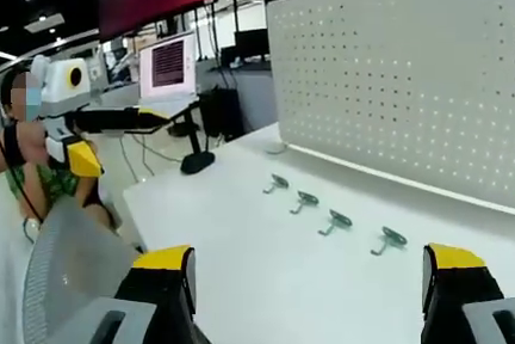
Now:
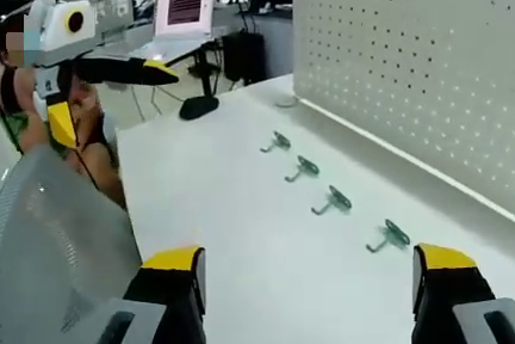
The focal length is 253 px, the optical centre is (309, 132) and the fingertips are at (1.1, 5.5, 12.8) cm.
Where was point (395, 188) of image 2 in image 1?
[391, 205]
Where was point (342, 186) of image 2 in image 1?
[341, 209]
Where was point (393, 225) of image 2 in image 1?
[390, 230]
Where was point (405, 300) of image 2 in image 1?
[414, 297]
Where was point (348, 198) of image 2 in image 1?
[348, 218]
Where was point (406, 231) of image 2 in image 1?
[402, 234]
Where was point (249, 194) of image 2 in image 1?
[261, 228]
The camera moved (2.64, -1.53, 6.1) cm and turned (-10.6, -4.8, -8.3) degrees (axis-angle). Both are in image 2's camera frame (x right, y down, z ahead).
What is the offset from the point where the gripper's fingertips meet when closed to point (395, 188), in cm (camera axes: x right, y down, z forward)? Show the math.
Same point in image 1: (391, 205)
Lens distortion: too large to triangulate
Depth by eye ≈ 35.7 cm
Right of the camera ≈ 12.9 cm
Down from the camera ≈ 8.4 cm
Offset = (right, down, depth) - fingertips = (12.9, 8.4, 35.7) - (1.1, 5.5, 12.8) = (11.8, 2.9, 22.9) cm
If I closed now, would that point be between the fingertips? no
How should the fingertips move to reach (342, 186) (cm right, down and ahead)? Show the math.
Same point in image 1: (341, 209)
Lens distortion: too large to triangulate
Depth by eye ≈ 36.1 cm
Right of the camera ≈ 4.9 cm
Down from the camera ≈ 8.0 cm
Offset = (right, down, depth) - fingertips = (4.9, 8.0, 36.1) - (1.1, 5.5, 12.8) = (3.8, 2.5, 23.3) cm
If I closed now, would that point be between the fingertips? no
